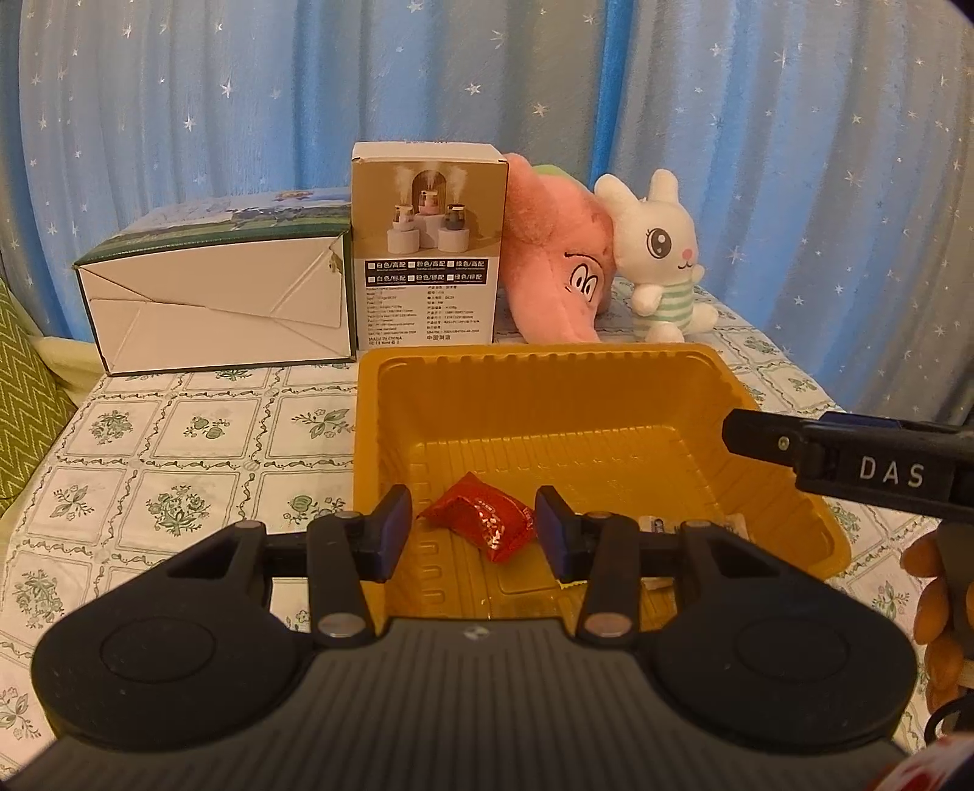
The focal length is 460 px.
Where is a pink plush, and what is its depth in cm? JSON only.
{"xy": [556, 243], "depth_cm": 42.1}
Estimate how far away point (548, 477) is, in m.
0.308
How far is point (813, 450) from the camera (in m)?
0.122
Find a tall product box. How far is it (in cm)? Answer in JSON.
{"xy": [427, 204], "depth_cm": 36.1}
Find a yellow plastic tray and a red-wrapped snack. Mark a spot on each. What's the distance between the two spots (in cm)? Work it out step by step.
Yellow plastic tray: at (620, 426), depth: about 35.0 cm
Red-wrapped snack: at (478, 512), depth: about 24.6 cm
Gap across the image: about 12.0 cm
Depth gap = 35.0 - 24.6 = 10.4 cm
Distance = sqrt(gap across the image^2 + depth gap^2) = sqrt(12.0^2 + 10.4^2) = 15.9 cm
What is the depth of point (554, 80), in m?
0.476
